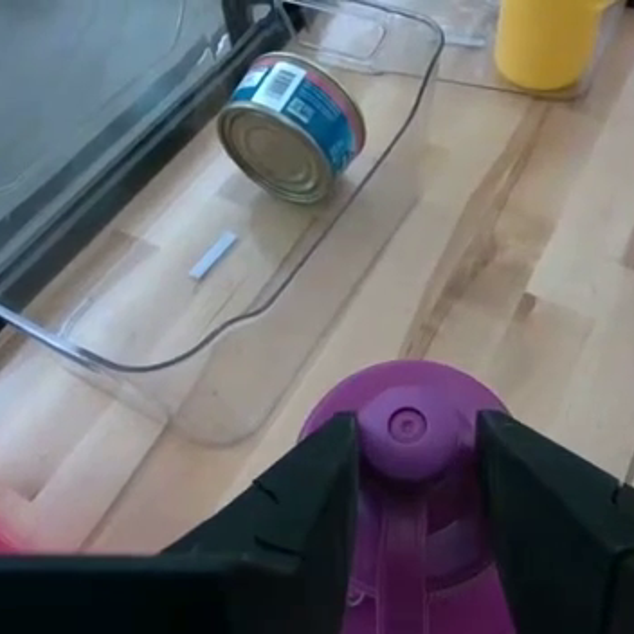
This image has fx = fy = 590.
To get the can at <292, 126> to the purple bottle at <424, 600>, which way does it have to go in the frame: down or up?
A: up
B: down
B
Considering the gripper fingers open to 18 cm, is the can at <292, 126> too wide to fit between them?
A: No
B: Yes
A
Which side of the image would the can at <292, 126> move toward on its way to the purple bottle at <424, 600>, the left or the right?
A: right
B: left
A
